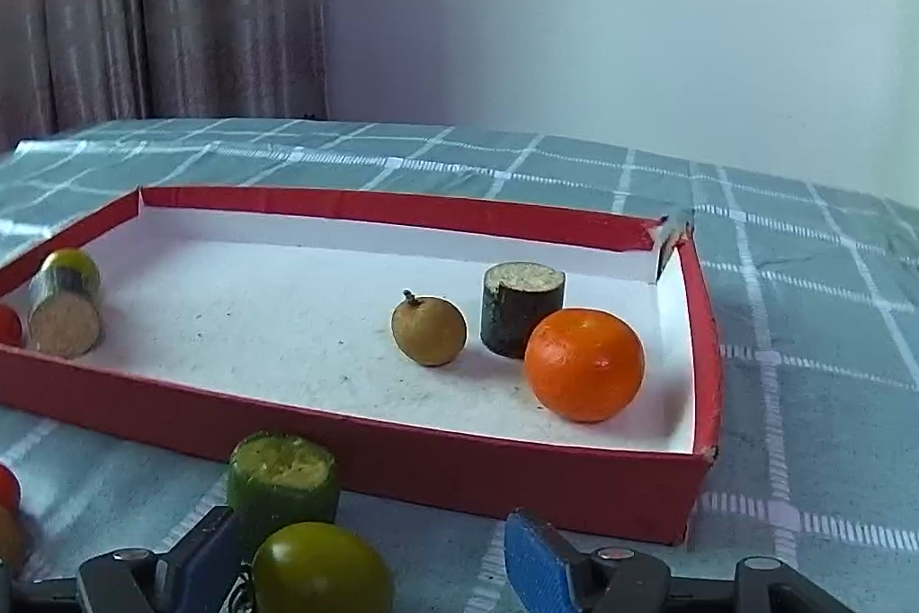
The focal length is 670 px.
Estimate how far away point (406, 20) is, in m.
1.198
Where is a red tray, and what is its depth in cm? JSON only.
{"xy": [310, 429], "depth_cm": 19.5}
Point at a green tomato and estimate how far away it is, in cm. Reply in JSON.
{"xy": [324, 589], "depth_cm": 13.0}
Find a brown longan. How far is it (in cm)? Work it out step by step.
Pixel: (429, 328)
Edge pixels: (390, 323), (466, 339)
Apparent size = √((466 - 390)² + (339 - 323)²) = 78 px
True size ≈ 3.1 cm
Distance = focal length × true size / apparent size = 670 × 3.1 / 78 = 26.6 cm
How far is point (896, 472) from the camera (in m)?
0.197
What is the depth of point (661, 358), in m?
0.265
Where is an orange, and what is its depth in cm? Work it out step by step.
Pixel: (584, 364)
Edge pixels: (530, 335), (637, 394)
Apparent size = √((637 - 530)² + (394 - 335)²) = 122 px
True size ≈ 4.4 cm
Distance = focal length × true size / apparent size = 670 × 4.4 / 122 = 24.2 cm
